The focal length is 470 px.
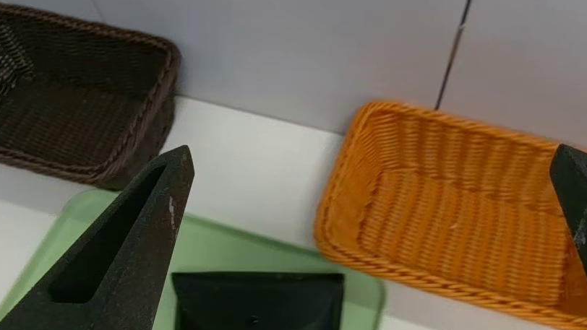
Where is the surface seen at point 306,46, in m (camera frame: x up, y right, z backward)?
(0.126, 0.015, -0.504)

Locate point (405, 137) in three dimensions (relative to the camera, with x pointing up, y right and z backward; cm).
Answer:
(3.1, 13.0, -53.5)

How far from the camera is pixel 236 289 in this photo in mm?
468

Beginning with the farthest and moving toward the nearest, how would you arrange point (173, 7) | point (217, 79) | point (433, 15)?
point (217, 79)
point (173, 7)
point (433, 15)

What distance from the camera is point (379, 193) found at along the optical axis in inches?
21.59

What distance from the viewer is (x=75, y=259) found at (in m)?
0.08

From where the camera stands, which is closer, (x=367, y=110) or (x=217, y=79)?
(x=367, y=110)

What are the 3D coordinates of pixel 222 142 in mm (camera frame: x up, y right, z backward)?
(29, -91, -618)

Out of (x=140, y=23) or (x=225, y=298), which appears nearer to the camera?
(x=225, y=298)

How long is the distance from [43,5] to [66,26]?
4.3cm

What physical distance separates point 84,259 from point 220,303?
15.71 inches

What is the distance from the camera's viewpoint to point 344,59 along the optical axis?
0.50m

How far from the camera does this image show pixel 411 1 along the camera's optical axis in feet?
1.35

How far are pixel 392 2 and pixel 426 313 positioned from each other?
31.3 centimetres

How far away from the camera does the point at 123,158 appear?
0.49 m

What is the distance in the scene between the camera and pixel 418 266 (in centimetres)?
49.3

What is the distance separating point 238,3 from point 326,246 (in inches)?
10.25

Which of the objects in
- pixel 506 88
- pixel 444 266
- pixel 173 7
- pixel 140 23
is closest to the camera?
pixel 506 88

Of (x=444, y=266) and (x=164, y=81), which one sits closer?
(x=444, y=266)

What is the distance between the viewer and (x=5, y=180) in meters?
0.60

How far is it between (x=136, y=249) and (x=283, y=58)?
467 mm

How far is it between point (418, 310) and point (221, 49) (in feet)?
1.20

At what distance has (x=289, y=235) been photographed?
1.761ft
